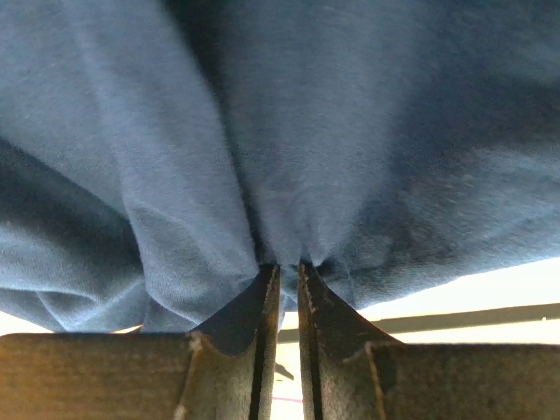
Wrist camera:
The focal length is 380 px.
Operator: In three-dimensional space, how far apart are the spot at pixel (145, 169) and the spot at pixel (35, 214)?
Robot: 0.041 m.
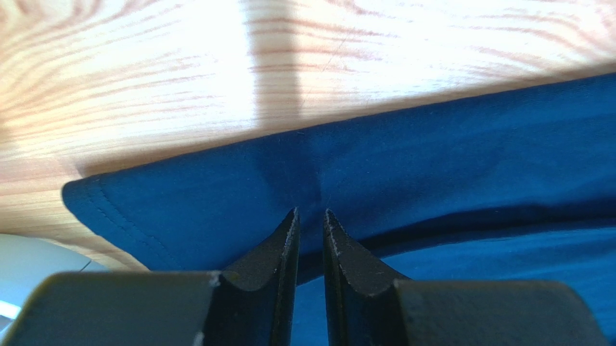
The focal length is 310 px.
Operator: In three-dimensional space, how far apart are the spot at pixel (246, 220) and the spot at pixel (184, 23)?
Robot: 0.097 m.
